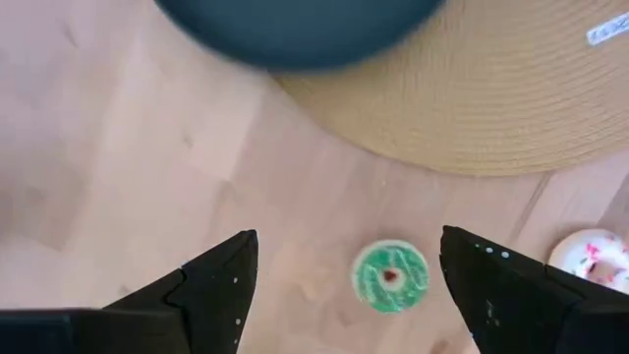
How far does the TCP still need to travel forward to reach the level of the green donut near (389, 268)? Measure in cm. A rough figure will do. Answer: 8
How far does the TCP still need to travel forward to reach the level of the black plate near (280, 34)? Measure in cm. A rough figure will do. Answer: 11
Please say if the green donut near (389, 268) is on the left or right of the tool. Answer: right
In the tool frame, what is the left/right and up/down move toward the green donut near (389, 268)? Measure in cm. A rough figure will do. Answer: 4 right / 7 down
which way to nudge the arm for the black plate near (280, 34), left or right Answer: left
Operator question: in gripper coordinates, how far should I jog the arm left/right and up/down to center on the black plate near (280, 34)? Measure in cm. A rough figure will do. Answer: 3 left / 7 up
